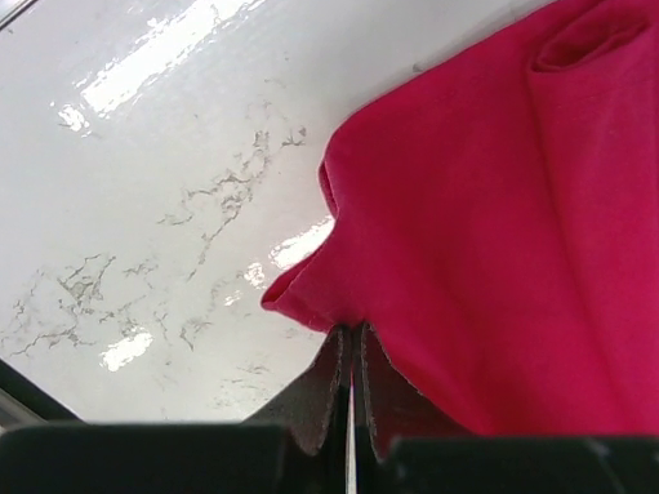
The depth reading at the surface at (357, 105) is 20.6 cm.
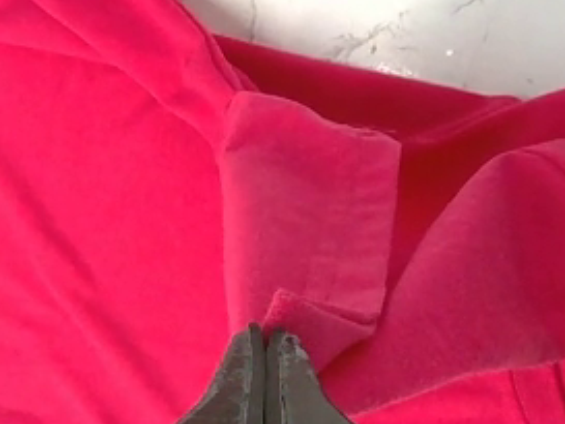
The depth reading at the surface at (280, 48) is 37.8 cm.
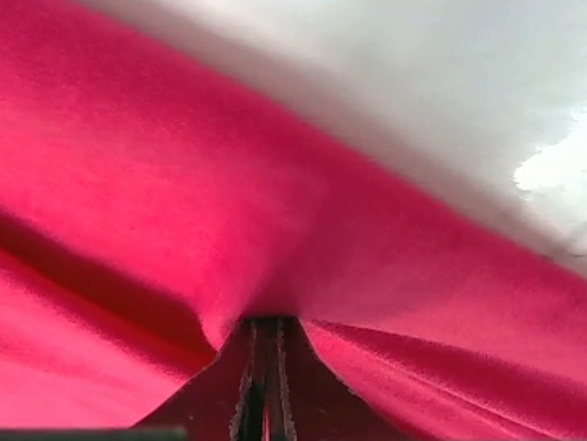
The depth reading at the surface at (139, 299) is 14.0 cm.
